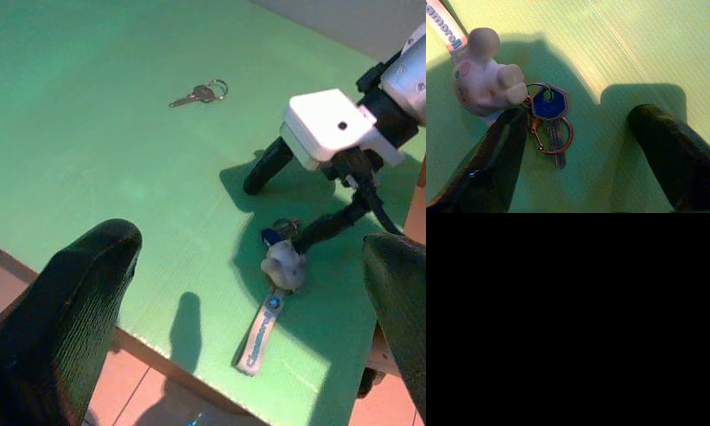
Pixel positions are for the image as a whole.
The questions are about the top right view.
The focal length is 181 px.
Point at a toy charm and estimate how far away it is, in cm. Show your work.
Position in the image: (484, 80)
Edges: (464, 47), (505, 108)
Apparent size = √((505 - 464)² + (108 - 47)²) = 73 px
Real size ≈ 3.6 cm
Distance = focal length · real size / apparent size = 181 · 3.6 / 73 = 8.9 cm
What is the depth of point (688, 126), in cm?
7.0
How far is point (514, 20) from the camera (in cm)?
10.8
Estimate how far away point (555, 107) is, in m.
0.099
